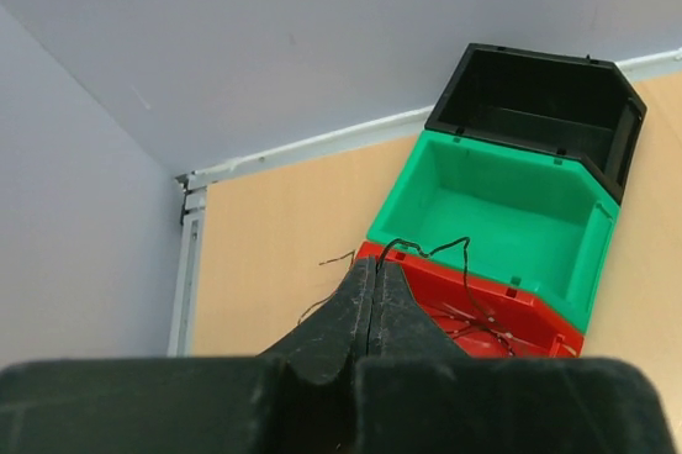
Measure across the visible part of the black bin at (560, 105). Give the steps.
Physical size: about 18.1 cm
Edge pixels: (455, 71), (635, 140)
Size in the image = sqrt((635 - 455)^2 + (140 - 71)^2) = 193 px
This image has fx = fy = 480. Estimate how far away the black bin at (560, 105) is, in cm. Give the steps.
Distance = focal length * physical size / size in the image = 480 * 18.1 / 193 = 45.0 cm
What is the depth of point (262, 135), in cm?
56.6
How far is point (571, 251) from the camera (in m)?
0.431
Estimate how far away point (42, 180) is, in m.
0.390
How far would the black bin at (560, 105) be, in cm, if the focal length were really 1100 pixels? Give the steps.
Distance = focal length * physical size / size in the image = 1100 * 18.1 / 193 = 103.2 cm
